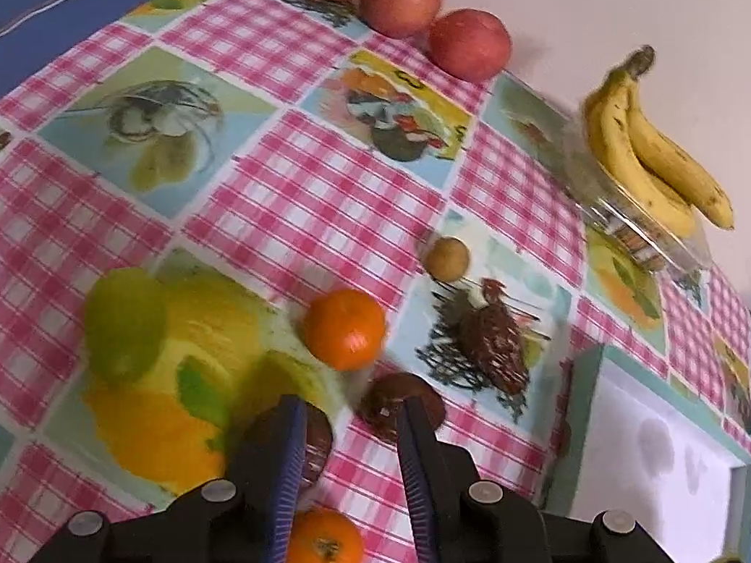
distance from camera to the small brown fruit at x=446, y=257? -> 248 millimetres.
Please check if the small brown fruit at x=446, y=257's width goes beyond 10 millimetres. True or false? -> True.
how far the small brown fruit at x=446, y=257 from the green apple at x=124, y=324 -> 173 millimetres.
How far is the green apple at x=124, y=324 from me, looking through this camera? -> 150 millimetres.
